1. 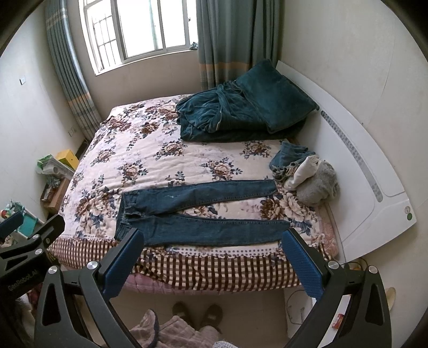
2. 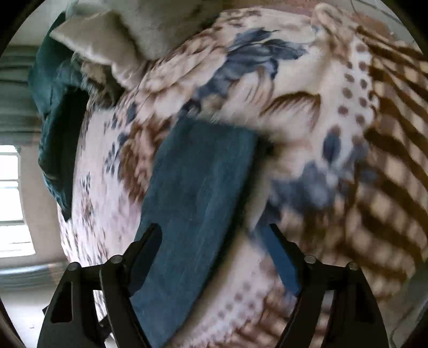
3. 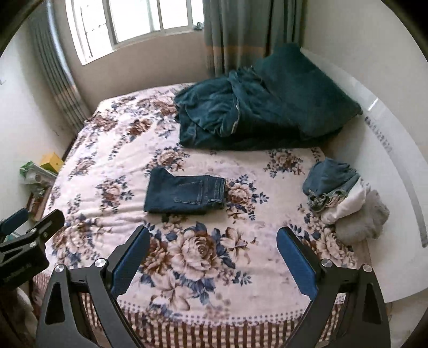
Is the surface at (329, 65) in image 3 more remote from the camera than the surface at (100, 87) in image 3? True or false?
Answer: False
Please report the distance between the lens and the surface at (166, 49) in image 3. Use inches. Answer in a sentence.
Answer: The range from the camera to the surface at (166, 49) in image 3 is 45.9 inches.
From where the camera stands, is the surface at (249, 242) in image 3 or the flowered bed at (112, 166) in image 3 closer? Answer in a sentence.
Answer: Comparing how far the surface at (249, 242) in image 3 and the flowered bed at (112, 166) in image 3 are from the camera, the nearer is the surface at (249, 242) in image 3.
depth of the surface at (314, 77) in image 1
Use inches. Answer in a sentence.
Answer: The distance from the camera to the surface at (314, 77) in image 1 is 35.7 inches.
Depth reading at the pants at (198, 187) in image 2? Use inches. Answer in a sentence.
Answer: The camera depth at the pants at (198, 187) in image 2 is 6.9 inches.
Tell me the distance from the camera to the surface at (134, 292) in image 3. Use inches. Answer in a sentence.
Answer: Measured from the camera, the surface at (134, 292) in image 3 is 18.5 inches away.
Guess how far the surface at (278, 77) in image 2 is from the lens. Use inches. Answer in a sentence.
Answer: The distance between the lens and the surface at (278, 77) in image 2 is 5.6 inches.
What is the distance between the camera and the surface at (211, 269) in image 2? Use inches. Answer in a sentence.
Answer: The surface at (211, 269) in image 2 lies at roughly 6.8 inches from the camera.
